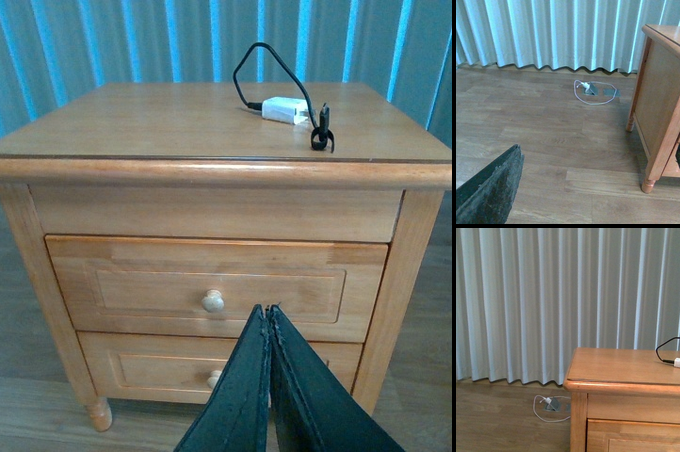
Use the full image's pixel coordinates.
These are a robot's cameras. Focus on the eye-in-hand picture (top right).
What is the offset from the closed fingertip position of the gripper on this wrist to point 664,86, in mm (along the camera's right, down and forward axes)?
(259, -92, 411)

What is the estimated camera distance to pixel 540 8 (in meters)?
1.397

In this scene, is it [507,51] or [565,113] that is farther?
[507,51]

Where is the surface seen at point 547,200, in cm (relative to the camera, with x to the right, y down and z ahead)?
(-7.2, 30.9, 65.2)

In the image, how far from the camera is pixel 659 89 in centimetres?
55.3

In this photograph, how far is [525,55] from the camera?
1629mm

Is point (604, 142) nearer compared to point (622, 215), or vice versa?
point (622, 215)

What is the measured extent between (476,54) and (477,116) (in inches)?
33.67

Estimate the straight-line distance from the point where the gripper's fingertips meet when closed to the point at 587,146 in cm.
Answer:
80.0

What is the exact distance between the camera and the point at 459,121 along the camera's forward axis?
3.428 ft

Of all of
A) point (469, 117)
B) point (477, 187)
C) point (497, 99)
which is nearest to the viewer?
point (477, 187)

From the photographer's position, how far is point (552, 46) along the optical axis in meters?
1.515

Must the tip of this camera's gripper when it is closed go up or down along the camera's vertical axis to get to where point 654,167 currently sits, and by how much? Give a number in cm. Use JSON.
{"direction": "down", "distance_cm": 15.6}

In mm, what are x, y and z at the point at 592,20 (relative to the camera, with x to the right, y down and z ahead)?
(180, -682, 1378)

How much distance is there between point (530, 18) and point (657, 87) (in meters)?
1.213

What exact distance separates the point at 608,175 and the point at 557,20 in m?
1.203

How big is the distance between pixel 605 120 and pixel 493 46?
3.860ft

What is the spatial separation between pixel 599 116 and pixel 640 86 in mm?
340

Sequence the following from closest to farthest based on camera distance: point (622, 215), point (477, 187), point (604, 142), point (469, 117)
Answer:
1. point (477, 187)
2. point (622, 215)
3. point (604, 142)
4. point (469, 117)

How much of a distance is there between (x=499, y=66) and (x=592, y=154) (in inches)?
48.38

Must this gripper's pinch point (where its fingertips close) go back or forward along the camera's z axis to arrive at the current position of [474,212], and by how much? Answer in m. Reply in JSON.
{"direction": "back", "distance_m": 0.038}

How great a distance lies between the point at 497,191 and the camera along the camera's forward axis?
0.249ft

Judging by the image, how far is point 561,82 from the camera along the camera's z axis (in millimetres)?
1465

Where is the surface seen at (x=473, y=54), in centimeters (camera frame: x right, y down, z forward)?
(-82.3, -49.9, 167.2)

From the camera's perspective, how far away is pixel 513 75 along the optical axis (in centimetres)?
157.3

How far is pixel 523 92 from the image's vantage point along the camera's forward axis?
1.323 metres

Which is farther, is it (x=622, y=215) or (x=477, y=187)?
(x=622, y=215)
